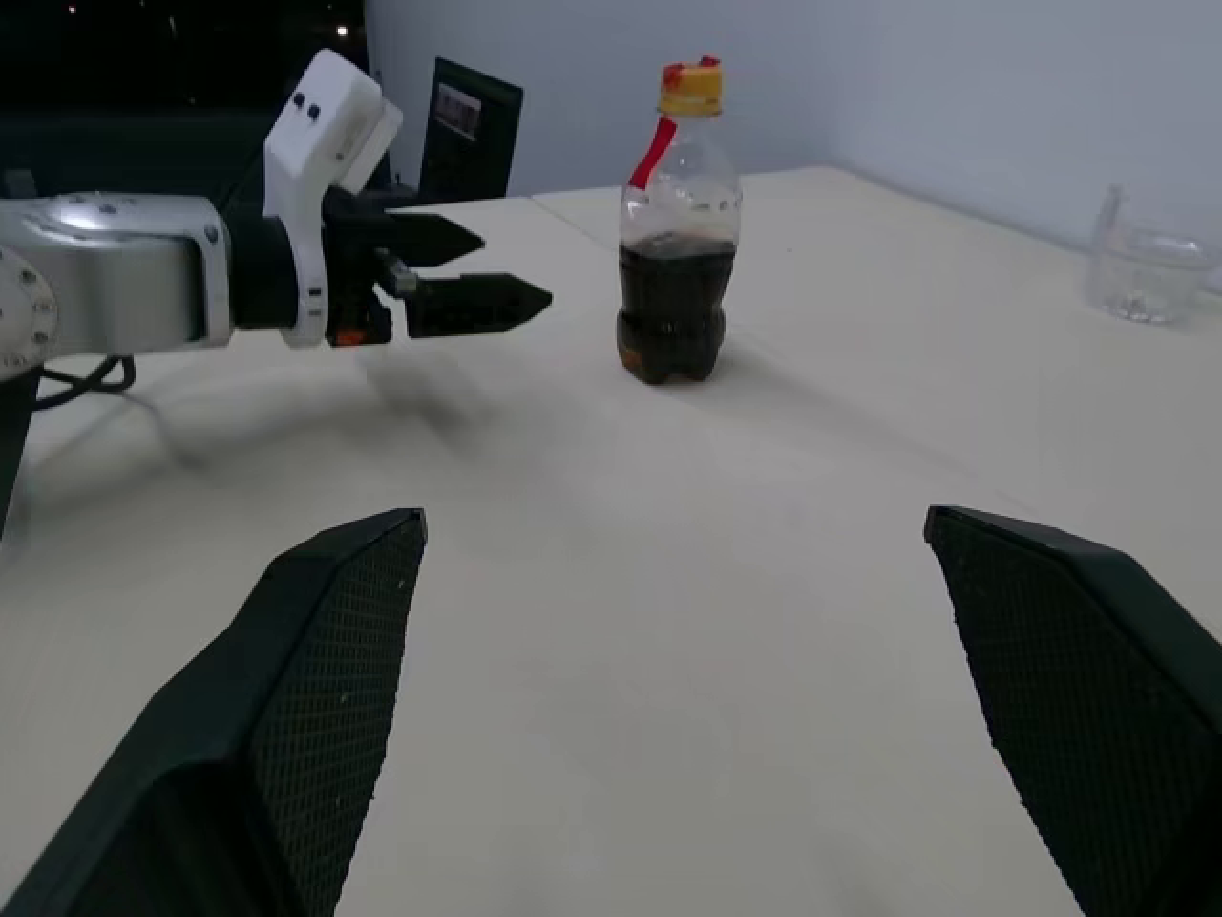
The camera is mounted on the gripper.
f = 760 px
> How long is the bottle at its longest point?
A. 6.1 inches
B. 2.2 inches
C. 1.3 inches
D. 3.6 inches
A. 6.1 inches
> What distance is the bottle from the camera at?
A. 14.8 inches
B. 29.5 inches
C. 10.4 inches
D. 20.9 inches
A. 14.8 inches
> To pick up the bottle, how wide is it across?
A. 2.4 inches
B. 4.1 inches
A. 2.4 inches
